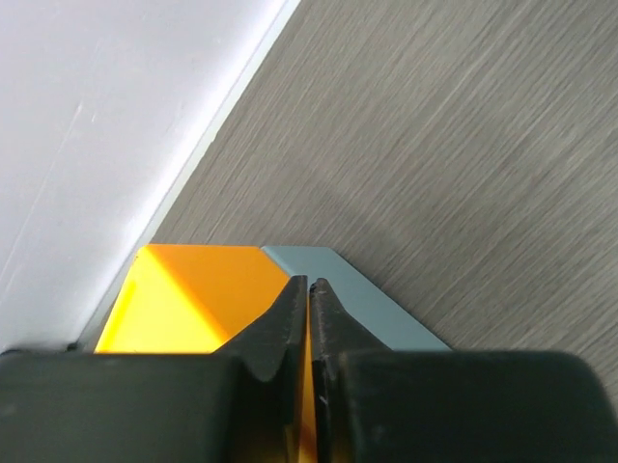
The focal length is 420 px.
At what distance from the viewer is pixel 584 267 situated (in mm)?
206

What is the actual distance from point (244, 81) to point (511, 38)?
20.2 cm

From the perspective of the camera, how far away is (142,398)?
0.032 m

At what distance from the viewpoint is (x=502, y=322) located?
226 millimetres

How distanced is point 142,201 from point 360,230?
0.227 meters

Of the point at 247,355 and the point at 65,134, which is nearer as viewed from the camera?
the point at 247,355

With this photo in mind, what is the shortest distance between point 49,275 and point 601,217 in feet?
1.442

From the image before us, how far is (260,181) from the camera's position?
1.094ft

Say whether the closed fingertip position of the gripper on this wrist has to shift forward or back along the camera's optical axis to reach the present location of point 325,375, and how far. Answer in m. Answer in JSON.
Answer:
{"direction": "back", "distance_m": 0.109}

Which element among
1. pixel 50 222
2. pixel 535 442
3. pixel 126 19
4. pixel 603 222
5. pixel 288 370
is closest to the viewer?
pixel 535 442

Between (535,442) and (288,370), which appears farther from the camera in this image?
(288,370)

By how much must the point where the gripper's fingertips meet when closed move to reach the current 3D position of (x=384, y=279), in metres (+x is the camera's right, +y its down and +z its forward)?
(0.050, 0.011, 0.118)

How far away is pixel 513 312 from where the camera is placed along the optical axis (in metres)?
0.223

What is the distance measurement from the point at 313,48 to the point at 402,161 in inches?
4.55

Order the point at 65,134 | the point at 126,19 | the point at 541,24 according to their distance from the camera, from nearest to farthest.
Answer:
1. the point at 541,24
2. the point at 126,19
3. the point at 65,134

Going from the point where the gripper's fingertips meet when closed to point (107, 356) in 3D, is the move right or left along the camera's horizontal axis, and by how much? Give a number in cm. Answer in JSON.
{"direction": "left", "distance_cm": 1.6}

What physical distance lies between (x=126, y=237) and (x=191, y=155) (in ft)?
0.373

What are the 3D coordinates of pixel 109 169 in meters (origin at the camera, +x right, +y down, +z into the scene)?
(-0.166, -0.052, 0.350)

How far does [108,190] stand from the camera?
0.364 meters

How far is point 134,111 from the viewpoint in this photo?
0.323m

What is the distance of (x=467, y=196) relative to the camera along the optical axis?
24.1cm

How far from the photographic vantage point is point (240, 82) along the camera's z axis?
348 millimetres

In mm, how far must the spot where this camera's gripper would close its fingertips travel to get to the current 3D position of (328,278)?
98

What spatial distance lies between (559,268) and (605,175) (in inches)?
2.01

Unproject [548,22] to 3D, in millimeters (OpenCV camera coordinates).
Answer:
(128, -111, 220)

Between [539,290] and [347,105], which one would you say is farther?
[347,105]

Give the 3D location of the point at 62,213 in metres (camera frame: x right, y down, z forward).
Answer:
(-0.209, -0.015, 0.354)
